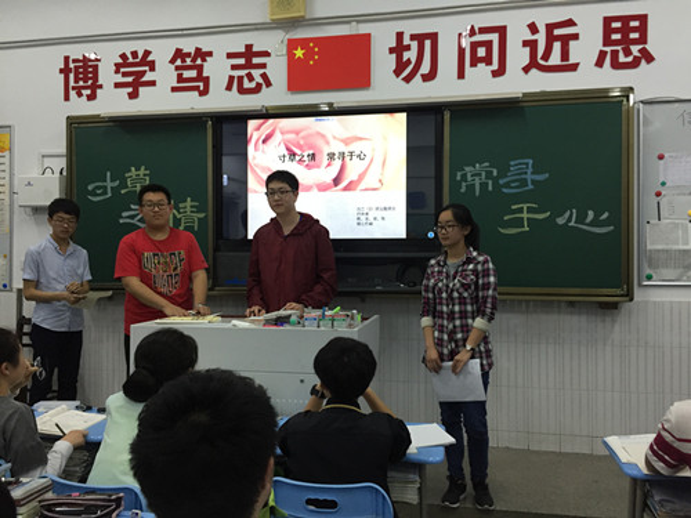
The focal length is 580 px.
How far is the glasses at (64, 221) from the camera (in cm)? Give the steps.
Edges: (52, 218), (76, 224)
Actual size ≈ 15.0 cm
Size in pixels = √((76 - 52)² + (224 - 218)²) = 25 px
Depth = focal length · actual size / size in pixels = 580 · 15.0 / 25 = 348.0 cm
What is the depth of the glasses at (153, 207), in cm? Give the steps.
Edges: (142, 207), (168, 206)
Actual size ≈ 14.9 cm
Size in pixels = √((168 - 142)² + (207 - 206)²) = 26 px
Depth = focal length · actual size / size in pixels = 580 · 14.9 / 26 = 332.4 cm
